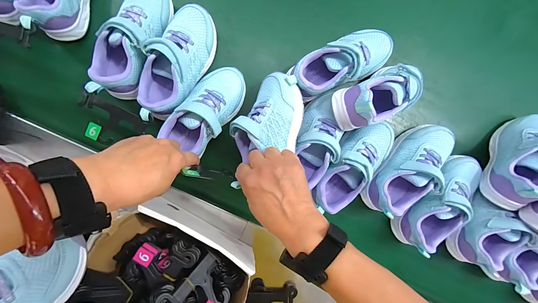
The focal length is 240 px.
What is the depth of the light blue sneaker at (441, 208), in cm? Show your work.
Edge pixels: (477, 160), (400, 241)
True size across the line of sight ≈ 18.5 cm
Size in pixels = √((477 - 400)² + (241 - 160)²) = 112 px
Distance from the camera = focal length × true size / size in pixels = 240 × 18.5 / 112 = 39.6 cm
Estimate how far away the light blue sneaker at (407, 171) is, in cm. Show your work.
Edge pixels: (445, 127), (387, 216)
True size across the line of sight ≈ 17.2 cm
Size in pixels = √((445 - 387)² + (216 - 127)²) = 106 px
Distance from the camera = focal length × true size / size in pixels = 240 × 17.2 / 106 = 38.9 cm
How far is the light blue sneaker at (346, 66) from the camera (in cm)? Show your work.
Edge pixels: (297, 83), (392, 39)
True size across the line of sight ≈ 16.3 cm
Size in pixels = √((392 - 297)² + (83 - 39)²) = 105 px
Distance from the camera = focal length × true size / size in pixels = 240 × 16.3 / 105 = 37.3 cm
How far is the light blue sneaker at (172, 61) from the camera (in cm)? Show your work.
Edge pixels: (213, 23), (137, 100)
True size across the line of sight ≈ 16.5 cm
Size in pixels = √((213 - 137)² + (100 - 23)²) = 108 px
Distance from the camera = focal length × true size / size in pixels = 240 × 16.5 / 108 = 36.7 cm
